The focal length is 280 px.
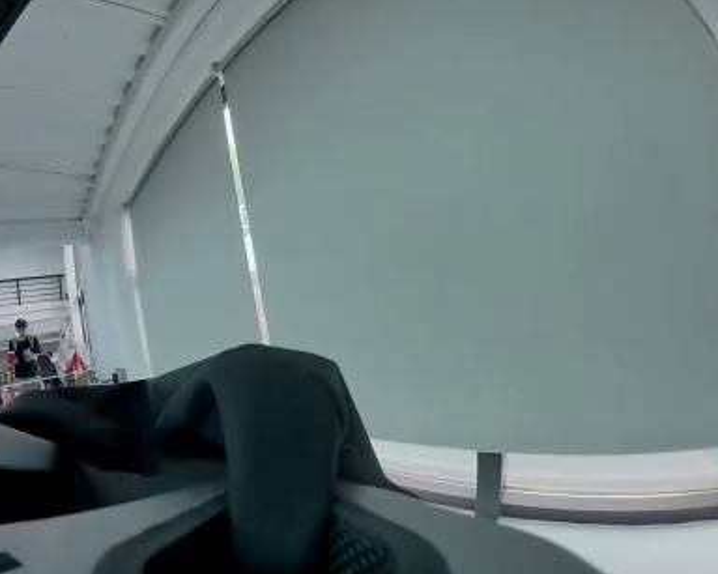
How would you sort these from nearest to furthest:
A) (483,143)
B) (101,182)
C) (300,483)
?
(300,483), (483,143), (101,182)

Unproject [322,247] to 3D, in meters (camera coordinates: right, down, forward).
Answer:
(-0.123, -0.137, 0.978)

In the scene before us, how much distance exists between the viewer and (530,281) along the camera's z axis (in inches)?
26.24

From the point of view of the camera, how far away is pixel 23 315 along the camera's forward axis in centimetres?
357.8

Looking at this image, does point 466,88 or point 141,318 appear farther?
point 141,318

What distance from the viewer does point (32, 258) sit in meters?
3.91

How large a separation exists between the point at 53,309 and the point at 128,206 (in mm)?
5518

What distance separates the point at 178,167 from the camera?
1.52m

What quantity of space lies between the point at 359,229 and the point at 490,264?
15.54 inches

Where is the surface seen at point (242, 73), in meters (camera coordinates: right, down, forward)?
(-0.512, -1.093, 1.189)

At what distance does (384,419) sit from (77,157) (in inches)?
115.88

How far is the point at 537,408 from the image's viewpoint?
0.64 metres

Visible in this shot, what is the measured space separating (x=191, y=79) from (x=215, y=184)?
68.4cm

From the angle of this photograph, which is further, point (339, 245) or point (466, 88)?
point (339, 245)

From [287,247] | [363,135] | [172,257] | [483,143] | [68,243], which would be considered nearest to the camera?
[483,143]

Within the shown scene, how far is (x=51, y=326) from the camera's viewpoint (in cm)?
409.4

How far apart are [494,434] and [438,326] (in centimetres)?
32.6

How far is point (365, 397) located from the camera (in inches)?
35.18

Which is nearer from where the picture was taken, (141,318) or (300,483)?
(300,483)

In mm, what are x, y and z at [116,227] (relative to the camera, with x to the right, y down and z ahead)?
(-2159, -641, 1986)

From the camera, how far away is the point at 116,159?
163.9 centimetres

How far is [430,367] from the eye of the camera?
786 mm

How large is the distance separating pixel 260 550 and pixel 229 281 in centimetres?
134.8
